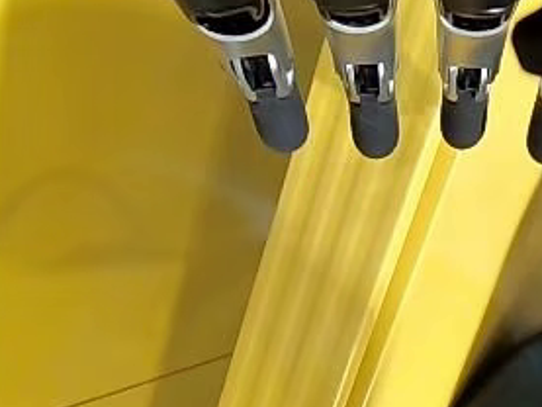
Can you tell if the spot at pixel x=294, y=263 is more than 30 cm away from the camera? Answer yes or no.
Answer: No
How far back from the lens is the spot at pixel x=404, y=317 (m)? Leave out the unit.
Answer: 0.174
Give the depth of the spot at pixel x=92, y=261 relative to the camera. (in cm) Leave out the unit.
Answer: 55.1
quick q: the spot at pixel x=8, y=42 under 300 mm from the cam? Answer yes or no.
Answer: No
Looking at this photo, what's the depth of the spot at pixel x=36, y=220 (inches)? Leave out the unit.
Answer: 19.7
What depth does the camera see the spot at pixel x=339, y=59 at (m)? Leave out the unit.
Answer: 0.141
